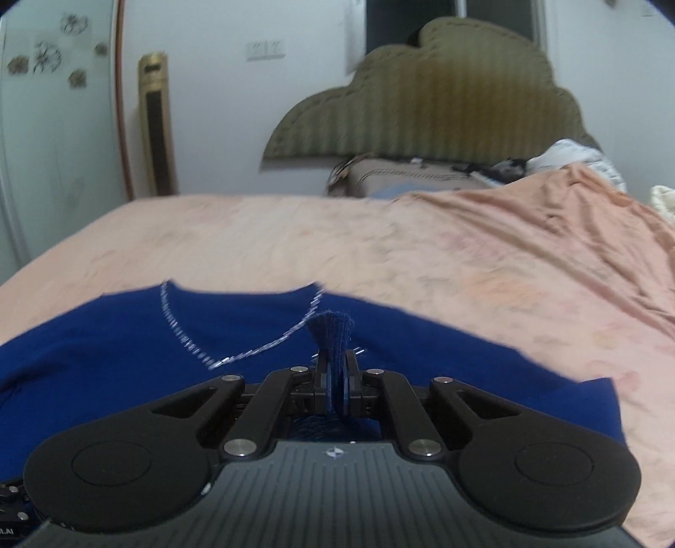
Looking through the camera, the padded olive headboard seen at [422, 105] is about 1.220 meters away.
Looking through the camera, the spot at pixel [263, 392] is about 0.081 meters away.
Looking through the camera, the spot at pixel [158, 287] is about 0.347 meters away.
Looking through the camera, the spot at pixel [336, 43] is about 1.102 meters away.
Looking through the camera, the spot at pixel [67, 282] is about 0.358 meters away.
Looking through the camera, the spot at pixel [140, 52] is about 0.974 meters away.
